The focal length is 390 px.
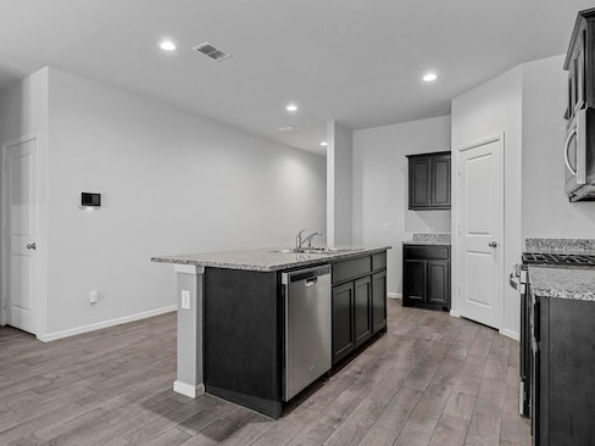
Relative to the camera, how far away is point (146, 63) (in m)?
3.81

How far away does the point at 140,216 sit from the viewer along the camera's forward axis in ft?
15.8

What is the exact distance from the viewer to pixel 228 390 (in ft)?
8.52

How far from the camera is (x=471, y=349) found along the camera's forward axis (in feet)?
12.4

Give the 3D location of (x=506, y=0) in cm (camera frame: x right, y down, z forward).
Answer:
(151, -161, 286)

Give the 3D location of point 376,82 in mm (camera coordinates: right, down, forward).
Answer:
(896, -1616, 4481)

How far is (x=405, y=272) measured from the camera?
18.5ft

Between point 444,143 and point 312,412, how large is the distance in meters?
4.73

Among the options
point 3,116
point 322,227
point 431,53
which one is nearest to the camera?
point 431,53

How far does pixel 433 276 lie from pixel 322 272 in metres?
3.14

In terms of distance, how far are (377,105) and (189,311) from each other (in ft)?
12.9

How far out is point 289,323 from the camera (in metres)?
2.48

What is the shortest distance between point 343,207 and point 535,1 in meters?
3.85

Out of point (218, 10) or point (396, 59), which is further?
point (396, 59)

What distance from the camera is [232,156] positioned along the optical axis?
20.8 ft

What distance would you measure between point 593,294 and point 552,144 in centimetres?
307

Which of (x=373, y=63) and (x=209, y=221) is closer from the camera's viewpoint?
(x=373, y=63)

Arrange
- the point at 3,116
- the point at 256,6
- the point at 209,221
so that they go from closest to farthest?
the point at 256,6, the point at 3,116, the point at 209,221

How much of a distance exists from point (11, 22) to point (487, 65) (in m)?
4.32

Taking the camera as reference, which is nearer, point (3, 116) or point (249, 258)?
point (249, 258)

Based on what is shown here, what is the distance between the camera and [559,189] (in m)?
3.86

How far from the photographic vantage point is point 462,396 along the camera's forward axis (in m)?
2.74

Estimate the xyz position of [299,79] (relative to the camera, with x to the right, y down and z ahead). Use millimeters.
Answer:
(16, -1614, 4357)
